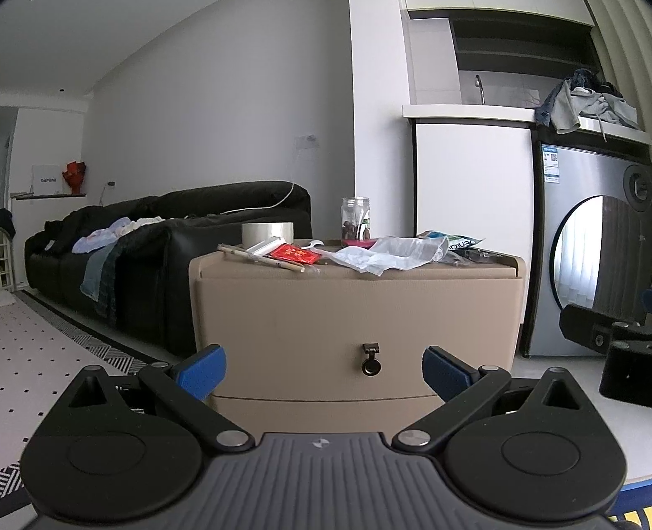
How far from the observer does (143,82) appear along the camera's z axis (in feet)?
7.47

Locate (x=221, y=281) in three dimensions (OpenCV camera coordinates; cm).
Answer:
(-11.8, 1.8, 33.8)

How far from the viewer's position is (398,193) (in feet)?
3.92

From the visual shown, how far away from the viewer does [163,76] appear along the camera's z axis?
216.2 centimetres

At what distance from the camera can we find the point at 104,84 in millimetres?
2588

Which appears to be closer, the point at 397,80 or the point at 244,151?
the point at 397,80

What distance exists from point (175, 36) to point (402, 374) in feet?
10.45

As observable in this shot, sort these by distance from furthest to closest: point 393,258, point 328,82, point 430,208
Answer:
point 328,82 > point 430,208 > point 393,258

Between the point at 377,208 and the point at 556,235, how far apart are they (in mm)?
704

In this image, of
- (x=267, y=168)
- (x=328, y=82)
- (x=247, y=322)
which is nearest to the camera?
(x=247, y=322)

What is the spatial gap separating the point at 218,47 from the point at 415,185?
6.595 ft

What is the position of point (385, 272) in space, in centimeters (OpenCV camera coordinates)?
(6.6, 0.8, 34.4)

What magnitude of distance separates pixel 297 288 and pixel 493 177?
3.072 feet

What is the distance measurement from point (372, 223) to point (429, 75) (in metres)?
0.84

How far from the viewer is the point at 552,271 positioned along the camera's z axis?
863mm

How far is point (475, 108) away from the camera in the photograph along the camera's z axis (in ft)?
3.02

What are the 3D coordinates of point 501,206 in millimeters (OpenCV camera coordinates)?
(615, -208, 957)

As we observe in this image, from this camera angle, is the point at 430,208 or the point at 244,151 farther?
the point at 244,151

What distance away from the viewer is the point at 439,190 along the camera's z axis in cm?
104.1

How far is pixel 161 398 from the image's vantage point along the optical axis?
72 millimetres

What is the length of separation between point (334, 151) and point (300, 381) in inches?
62.87

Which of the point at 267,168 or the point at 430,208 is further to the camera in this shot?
the point at 267,168

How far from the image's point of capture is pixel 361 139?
3.998ft
